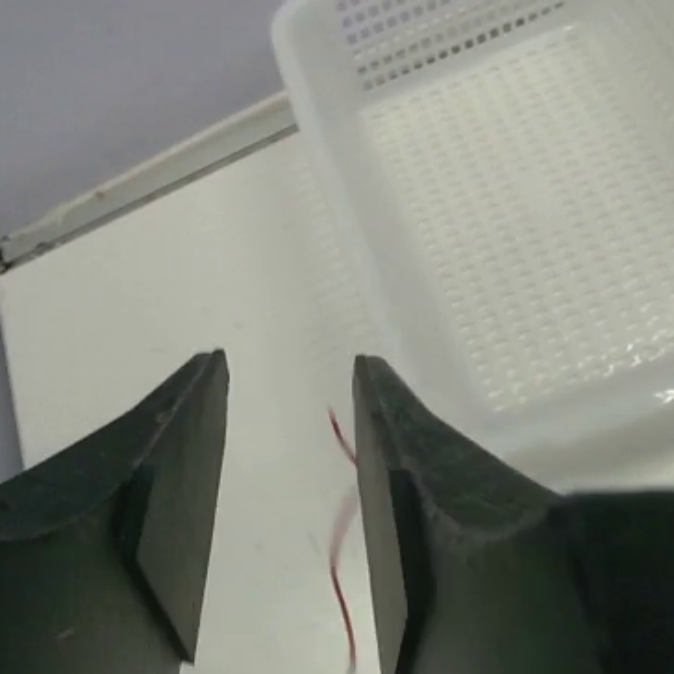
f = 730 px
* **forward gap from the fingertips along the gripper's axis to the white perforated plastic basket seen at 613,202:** 26.4 cm
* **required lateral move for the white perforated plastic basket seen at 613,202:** right
